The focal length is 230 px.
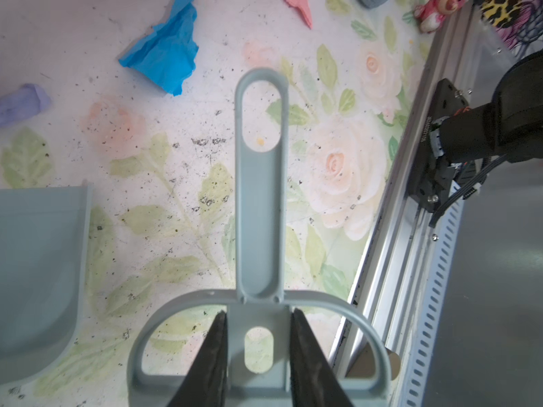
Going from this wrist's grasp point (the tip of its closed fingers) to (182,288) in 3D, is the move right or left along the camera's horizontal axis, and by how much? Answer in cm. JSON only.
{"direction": "left", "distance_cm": 7.0}

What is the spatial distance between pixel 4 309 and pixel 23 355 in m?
0.032

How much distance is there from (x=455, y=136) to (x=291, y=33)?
9.51 inches

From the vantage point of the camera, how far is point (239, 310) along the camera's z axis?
88 millimetres

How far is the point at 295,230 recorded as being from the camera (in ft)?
0.797

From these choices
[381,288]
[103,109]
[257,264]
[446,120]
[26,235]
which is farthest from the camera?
[446,120]

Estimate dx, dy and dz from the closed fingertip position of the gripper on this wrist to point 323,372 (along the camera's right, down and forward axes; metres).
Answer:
(0.019, -0.006, -0.033)

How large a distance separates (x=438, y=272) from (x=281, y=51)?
342 mm

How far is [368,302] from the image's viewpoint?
0.278 meters

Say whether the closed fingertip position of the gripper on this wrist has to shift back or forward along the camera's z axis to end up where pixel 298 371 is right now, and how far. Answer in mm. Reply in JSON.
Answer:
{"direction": "back", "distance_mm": 23}

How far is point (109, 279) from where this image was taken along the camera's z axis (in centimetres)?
17.1

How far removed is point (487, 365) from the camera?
0.362 m

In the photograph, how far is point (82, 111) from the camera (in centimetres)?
17.0

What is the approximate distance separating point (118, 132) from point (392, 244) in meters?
0.325

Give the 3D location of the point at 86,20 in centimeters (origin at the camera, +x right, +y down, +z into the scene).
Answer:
(-15.2, -14.0, 17.5)

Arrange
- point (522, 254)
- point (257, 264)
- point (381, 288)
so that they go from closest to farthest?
point (257, 264)
point (381, 288)
point (522, 254)

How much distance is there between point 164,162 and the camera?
0.193 metres

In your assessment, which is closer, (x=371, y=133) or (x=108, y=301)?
(x=108, y=301)

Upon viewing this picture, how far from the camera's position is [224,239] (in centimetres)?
21.1

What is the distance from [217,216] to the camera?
0.687 feet

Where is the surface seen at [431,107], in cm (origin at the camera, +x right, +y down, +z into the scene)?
(23.6, -13.4, 34.8)

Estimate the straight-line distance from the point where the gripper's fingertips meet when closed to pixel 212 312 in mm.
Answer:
123

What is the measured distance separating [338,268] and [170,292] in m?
0.176

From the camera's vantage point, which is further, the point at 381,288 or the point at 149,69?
the point at 381,288

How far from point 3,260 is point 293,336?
0.655ft

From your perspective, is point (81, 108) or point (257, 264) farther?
point (81, 108)

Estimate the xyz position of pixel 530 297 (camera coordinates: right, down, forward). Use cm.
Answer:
(44.9, 15.3, 42.9)
